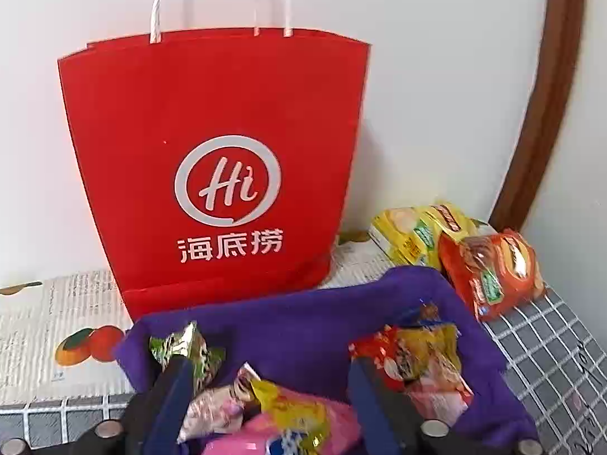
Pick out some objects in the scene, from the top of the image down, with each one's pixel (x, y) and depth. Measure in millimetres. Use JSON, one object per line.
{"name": "yellow chip bag", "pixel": [406, 235], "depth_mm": 412}
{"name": "red snack package", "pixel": [492, 274], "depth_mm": 357}
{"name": "red snack package", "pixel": [381, 347], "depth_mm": 293}
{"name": "green snack package", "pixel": [206, 362], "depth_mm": 268}

